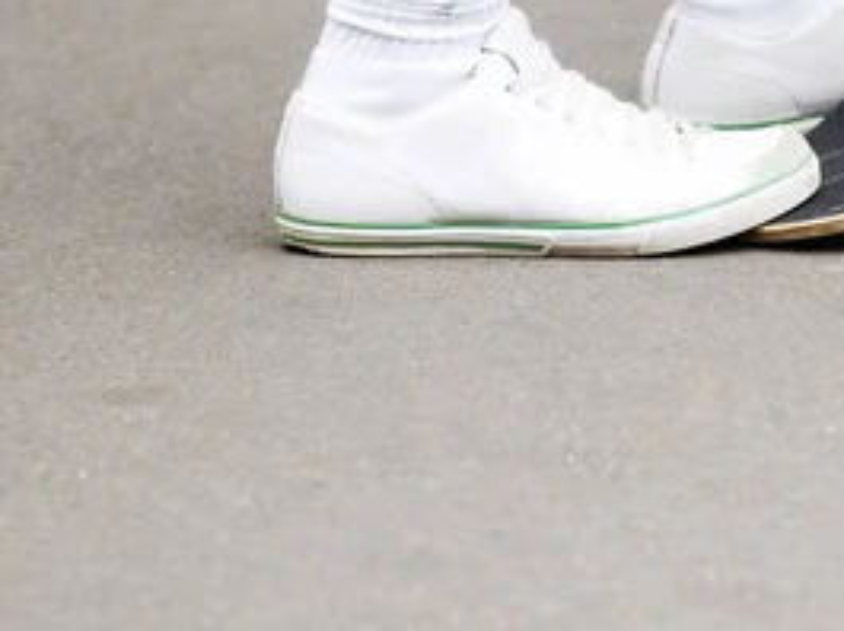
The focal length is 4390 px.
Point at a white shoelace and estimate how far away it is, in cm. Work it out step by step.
Location: (593, 103)
Edges: (517, 65), (686, 148)
Span in pixels = √((686 - 517)² + (148 - 65)²) = 188 px
True span ≈ 10.2 cm
Depth = focal length × true span / span in pixels = 4390 × 10.2 / 188 = 238.2 cm
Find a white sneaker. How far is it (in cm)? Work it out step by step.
Location: (523, 170)
Edges: (275, 170), (816, 170)
Span in pixels = 816 - 275 = 541 px
True span ≈ 29.0 cm
Depth = focal length × true span / span in pixels = 4390 × 29.0 / 541 = 235.3 cm
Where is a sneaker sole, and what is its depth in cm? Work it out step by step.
Location: (562, 234)
Edges: (288, 246), (816, 189)
Span in pixels = √((816 - 288)² + (246 - 189)²) = 531 px
True span ≈ 28.5 cm
Depth = focal length × true span / span in pixels = 4390 × 28.5 / 531 = 235.6 cm
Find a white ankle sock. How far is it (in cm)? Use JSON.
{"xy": [406, 20], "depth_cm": 233.9}
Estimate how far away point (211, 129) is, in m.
2.691
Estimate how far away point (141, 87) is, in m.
2.795
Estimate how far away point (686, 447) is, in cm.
208.0
